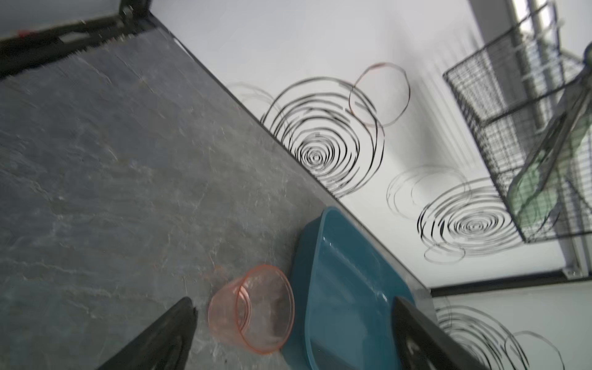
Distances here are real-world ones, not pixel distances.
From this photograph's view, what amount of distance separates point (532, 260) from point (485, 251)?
13.8 cm

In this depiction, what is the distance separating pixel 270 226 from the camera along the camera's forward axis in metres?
0.35

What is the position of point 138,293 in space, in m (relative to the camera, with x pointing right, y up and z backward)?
(-0.150, -0.095, -0.200)

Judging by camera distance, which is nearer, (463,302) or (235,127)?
(235,127)

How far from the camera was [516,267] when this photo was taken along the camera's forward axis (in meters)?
0.68

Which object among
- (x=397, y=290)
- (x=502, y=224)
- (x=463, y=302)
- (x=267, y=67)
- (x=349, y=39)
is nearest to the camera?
(x=349, y=39)

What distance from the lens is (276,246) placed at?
13.47 inches

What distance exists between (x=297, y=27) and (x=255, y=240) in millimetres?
358

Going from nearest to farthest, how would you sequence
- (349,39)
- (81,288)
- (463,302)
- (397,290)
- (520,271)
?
(81,288) < (349,39) < (397,290) < (520,271) < (463,302)

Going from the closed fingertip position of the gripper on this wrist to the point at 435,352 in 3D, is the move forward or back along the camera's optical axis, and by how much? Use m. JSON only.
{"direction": "back", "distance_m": 0.029}

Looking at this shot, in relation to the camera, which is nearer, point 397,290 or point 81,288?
point 81,288

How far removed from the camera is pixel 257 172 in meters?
0.38

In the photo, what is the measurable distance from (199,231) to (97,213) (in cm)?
9.9

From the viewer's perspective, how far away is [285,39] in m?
0.39

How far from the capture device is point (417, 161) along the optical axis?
503mm

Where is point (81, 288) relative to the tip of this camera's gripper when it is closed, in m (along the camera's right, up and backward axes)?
(-0.179, -0.028, -0.081)

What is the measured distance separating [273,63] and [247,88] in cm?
7.7

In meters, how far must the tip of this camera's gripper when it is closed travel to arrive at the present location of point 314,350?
0.28

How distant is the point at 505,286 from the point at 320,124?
2.763ft

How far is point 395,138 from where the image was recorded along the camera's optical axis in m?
0.48

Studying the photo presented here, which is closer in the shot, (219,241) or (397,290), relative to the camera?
(219,241)

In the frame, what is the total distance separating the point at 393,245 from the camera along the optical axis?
716mm

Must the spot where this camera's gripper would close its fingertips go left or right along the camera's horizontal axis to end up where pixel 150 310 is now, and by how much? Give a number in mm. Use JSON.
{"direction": "left", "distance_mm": 138}

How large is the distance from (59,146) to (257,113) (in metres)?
0.34

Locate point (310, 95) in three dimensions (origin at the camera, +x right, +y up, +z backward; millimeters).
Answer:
(38, 188, -446)

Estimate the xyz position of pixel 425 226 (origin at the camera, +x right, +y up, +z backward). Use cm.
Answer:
(40.4, -11.0, -63.5)

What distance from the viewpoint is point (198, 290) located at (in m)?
0.24
